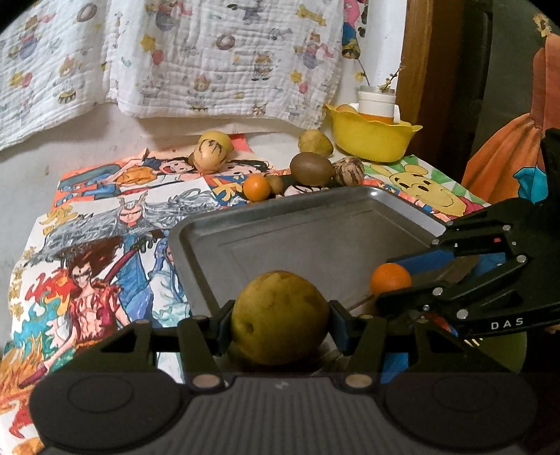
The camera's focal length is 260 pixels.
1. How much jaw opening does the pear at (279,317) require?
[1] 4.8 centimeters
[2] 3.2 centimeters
1
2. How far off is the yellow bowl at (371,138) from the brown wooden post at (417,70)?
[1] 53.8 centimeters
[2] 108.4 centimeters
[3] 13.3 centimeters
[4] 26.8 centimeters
4
